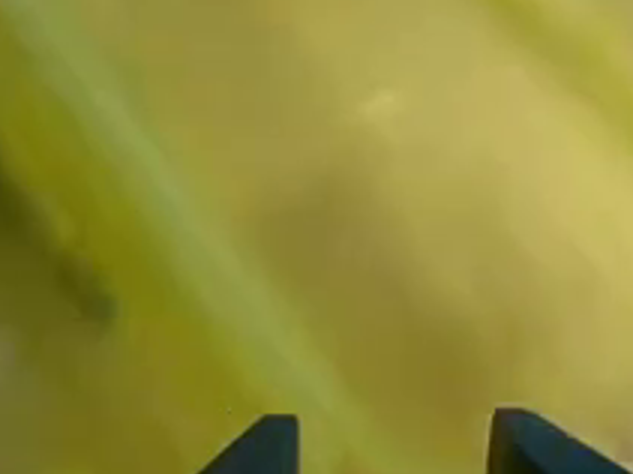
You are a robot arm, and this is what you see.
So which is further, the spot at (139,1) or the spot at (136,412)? the spot at (139,1)
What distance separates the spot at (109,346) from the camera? ~21.3 cm
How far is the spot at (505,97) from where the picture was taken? ~26.1 cm
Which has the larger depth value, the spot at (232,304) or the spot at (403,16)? the spot at (403,16)
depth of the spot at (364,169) ~24.5 cm
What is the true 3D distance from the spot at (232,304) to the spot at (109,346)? ~2.9 cm
